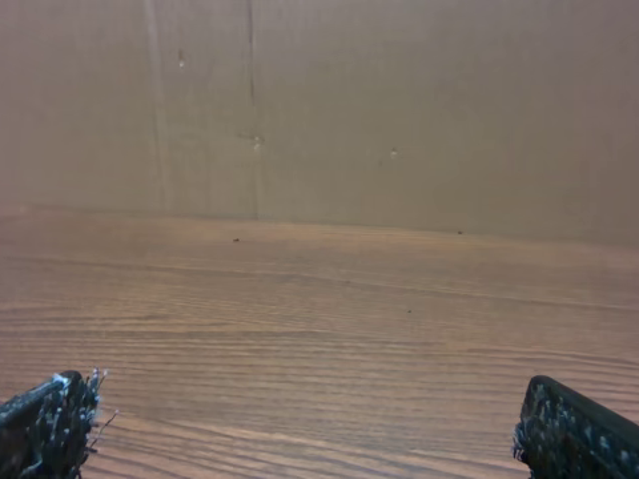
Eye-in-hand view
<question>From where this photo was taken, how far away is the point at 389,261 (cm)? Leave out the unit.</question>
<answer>54.0</answer>
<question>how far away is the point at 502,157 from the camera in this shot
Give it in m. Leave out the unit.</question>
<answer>0.573</answer>
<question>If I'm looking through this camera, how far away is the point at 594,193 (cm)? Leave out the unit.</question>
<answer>57.5</answer>
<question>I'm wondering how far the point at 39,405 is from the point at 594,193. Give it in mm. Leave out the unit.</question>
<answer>657</answer>
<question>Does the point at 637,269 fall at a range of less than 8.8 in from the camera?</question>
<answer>no</answer>
